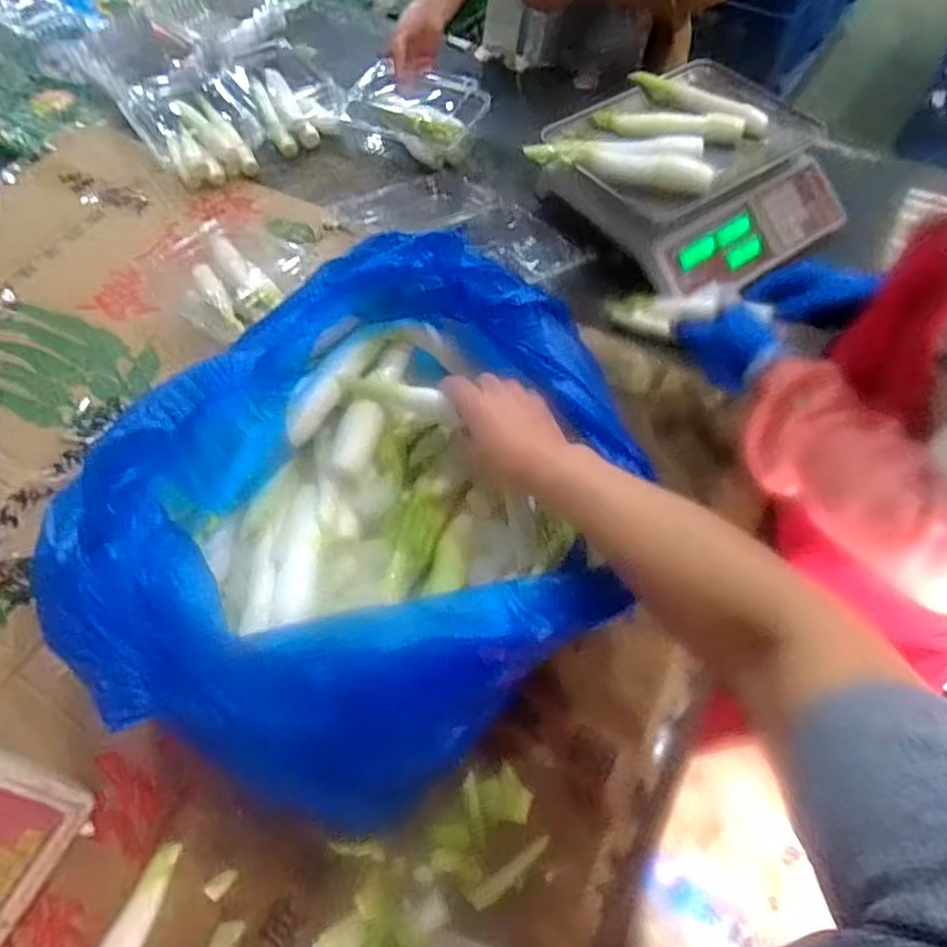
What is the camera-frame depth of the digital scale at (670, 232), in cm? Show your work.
Edge pixels: (594, 228), (819, 126)
True size parallel to the image plane ~ 33.3 cm
Size in pixels = sqrt((819 - 594)**2 + (228 - 126)**2) = 247 px
Focal length ~ 640 px
Distance = focal length * true size / size in pixels = 640 * 33.3 / 247 = 86.3 cm
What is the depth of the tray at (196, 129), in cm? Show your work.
Edge pixels: (137, 85), (218, 183)
True size parallel to the image plane ~ 19.3 cm
Size in pixels = sqrt((218 - 137)**2 + (183 - 85)**2) = 127 px
Distance = focal length * true size / size in pixels = 640 * 19.3 / 127 = 97.3 cm
